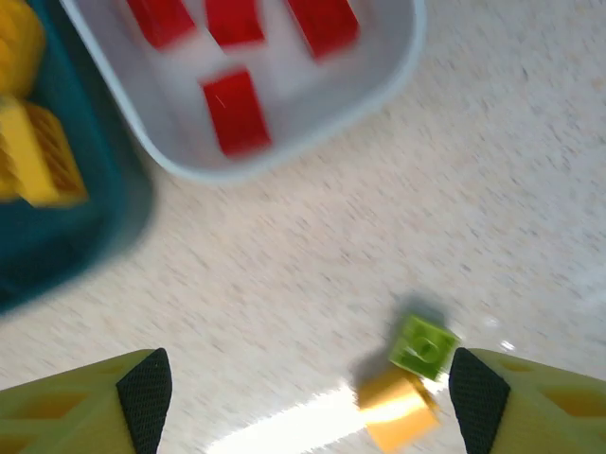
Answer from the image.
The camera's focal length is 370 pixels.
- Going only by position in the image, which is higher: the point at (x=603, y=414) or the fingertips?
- In the image, the fingertips appear higher than the point at (x=603, y=414).
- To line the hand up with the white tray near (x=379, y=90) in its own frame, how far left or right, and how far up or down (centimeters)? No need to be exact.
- Move 4 centimetres right and 5 centimetres up.
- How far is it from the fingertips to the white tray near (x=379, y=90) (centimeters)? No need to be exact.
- Something like 15 centimetres.
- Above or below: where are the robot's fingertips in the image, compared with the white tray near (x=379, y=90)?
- In the image, the robot's fingertips are below the white tray near (x=379, y=90).
